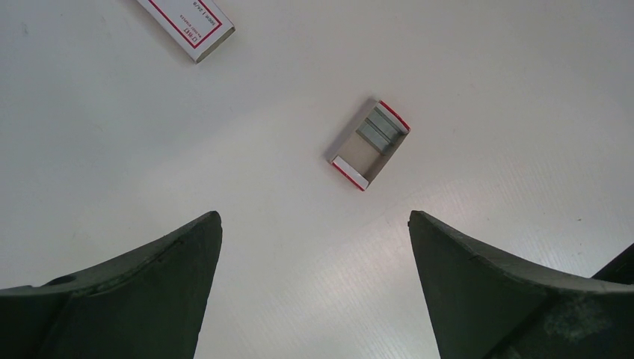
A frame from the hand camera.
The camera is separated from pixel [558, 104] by 32.4 centimetres.
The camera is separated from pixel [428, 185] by 29.5 centimetres.
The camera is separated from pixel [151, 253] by 9.4 centimetres.
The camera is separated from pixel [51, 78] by 21.8 centimetres.
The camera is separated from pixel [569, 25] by 32.0 centimetres.
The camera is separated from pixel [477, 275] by 8.8 centimetres.
